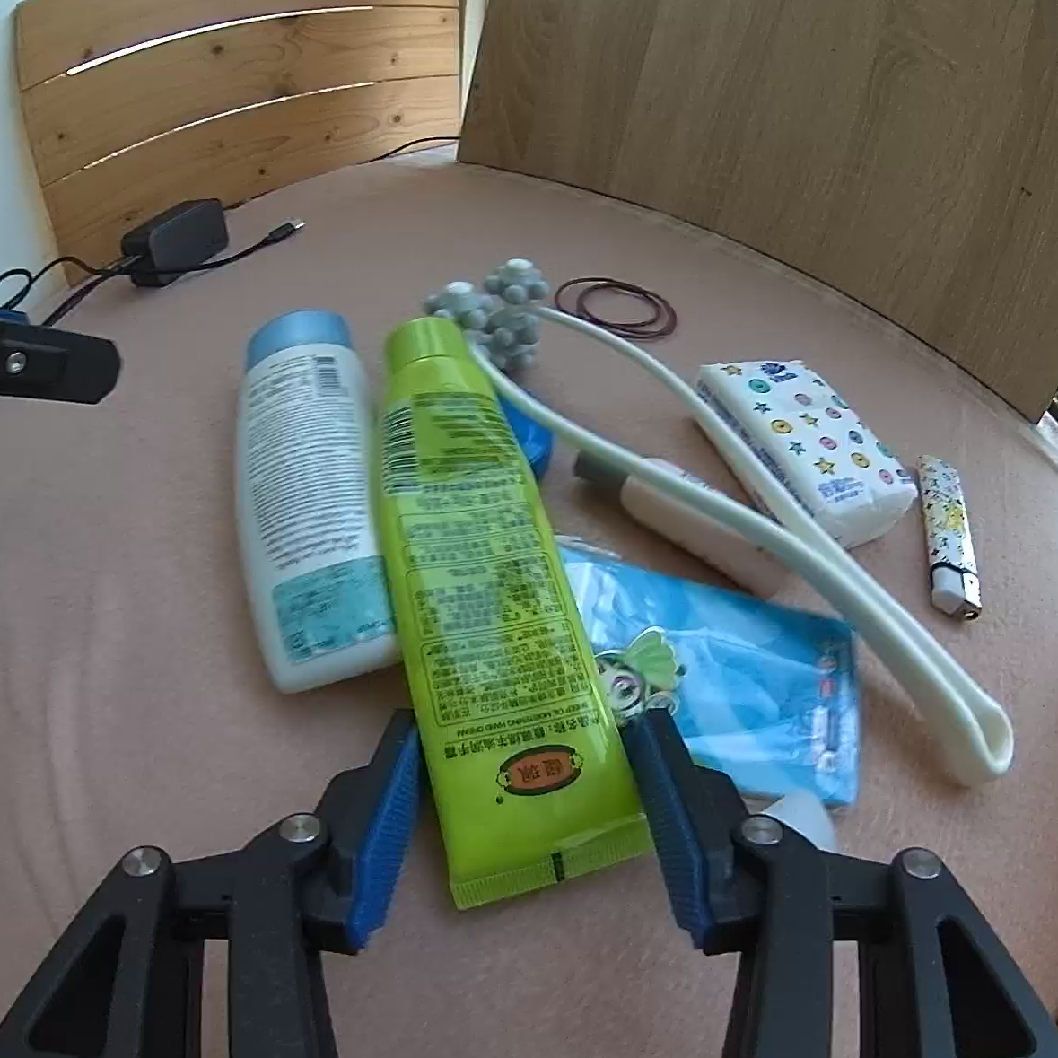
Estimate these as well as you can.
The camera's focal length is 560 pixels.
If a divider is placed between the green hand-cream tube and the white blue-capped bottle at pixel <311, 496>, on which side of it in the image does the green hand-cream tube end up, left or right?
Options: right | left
right
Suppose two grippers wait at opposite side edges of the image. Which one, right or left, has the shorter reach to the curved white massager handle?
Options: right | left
right
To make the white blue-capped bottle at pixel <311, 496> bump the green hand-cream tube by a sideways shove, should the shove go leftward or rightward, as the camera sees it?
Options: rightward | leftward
rightward
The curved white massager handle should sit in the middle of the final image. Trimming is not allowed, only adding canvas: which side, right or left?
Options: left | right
right
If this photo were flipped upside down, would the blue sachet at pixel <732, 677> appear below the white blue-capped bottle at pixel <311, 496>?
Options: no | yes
no
